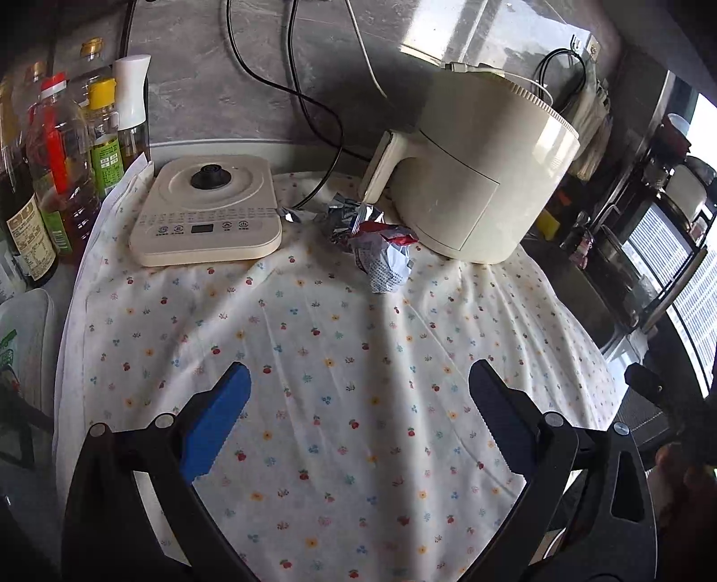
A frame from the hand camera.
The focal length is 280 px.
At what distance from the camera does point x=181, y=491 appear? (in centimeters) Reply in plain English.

The camera is separated from point x=181, y=491 by 4 centimeters.

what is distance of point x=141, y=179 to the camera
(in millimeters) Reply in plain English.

Point x=141, y=179 lies at roughly 272 millimeters from the camera.

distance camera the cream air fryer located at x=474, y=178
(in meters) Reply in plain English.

The cream air fryer located at x=474, y=178 appears at a camera distance of 0.28 meters.

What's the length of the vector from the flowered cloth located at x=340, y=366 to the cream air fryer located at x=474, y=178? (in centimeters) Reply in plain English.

A straight line from the flowered cloth located at x=340, y=366 to the cream air fryer located at x=474, y=178 would be 25 centimeters long.

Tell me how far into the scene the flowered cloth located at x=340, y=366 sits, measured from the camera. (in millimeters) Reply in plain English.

In this image, the depth of the flowered cloth located at x=340, y=366 is roughly 226 millimeters.

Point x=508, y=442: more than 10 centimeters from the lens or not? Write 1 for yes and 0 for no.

0

